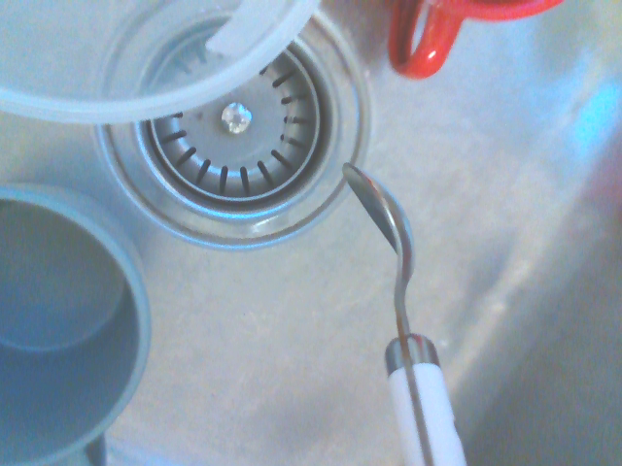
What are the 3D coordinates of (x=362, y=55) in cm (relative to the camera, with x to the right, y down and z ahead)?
(2.3, -7.7, 26.3)

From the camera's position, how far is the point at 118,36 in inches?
9.53

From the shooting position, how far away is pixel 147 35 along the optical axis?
0.805ft

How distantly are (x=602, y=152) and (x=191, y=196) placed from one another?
19.8 centimetres

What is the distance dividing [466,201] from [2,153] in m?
0.211

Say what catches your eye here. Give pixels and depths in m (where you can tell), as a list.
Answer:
- drain strainer (228, 131): 0.276 m
- red mug handle (428, 44): 0.234 m
- spoon (389, 228)
- grey-blue cup (59, 320): 0.271 m
- clear plastic container (147, 79)

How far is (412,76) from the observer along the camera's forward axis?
250mm

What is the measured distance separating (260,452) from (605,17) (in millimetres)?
267

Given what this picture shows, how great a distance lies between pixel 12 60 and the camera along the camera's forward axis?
198mm

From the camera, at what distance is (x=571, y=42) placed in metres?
0.275

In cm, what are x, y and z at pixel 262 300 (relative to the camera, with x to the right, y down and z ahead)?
(-2.4, 3.5, 28.5)

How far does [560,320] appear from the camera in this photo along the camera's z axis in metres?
0.287

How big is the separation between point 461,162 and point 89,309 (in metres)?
0.187

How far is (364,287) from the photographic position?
0.290 m

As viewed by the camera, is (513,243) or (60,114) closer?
(60,114)

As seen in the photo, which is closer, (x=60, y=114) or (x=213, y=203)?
(x=60, y=114)

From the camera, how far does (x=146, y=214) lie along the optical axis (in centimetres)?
26.7
